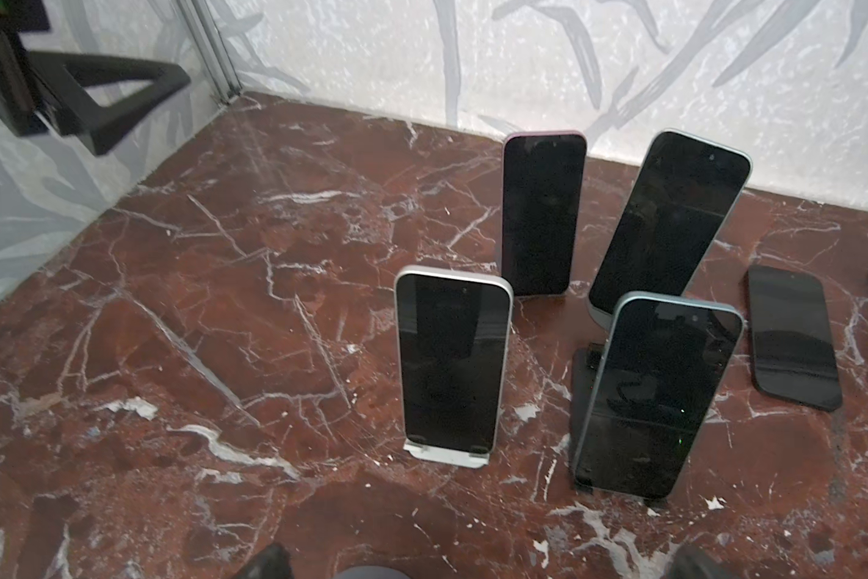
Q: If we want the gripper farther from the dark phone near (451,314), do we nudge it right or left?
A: Right
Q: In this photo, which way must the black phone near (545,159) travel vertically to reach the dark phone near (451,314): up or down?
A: Down
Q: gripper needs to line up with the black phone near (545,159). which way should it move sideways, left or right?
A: Right
